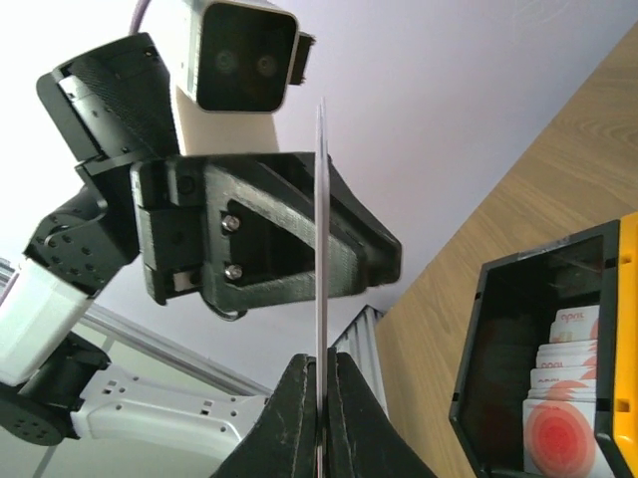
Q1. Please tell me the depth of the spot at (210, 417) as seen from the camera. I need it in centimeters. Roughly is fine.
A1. 39 cm

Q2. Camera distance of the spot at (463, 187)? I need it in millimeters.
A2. 606 mm

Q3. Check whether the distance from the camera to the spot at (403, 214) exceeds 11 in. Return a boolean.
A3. true

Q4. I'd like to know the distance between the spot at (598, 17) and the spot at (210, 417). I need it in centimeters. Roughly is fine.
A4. 68 cm

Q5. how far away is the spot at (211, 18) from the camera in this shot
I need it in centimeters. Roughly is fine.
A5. 14 cm

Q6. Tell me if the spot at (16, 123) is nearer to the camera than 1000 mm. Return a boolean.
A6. true

